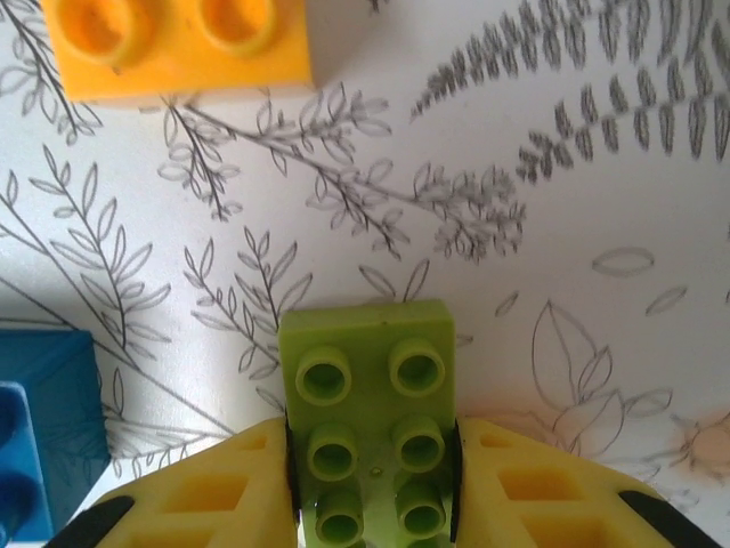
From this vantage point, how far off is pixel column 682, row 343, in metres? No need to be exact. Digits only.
0.09
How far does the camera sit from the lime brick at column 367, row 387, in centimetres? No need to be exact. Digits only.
8
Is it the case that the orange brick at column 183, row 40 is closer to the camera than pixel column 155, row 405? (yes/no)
yes
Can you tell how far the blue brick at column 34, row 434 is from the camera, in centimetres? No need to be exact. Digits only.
7
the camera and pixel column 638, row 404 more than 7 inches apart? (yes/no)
no
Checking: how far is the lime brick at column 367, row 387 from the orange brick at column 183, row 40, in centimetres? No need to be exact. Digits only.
6
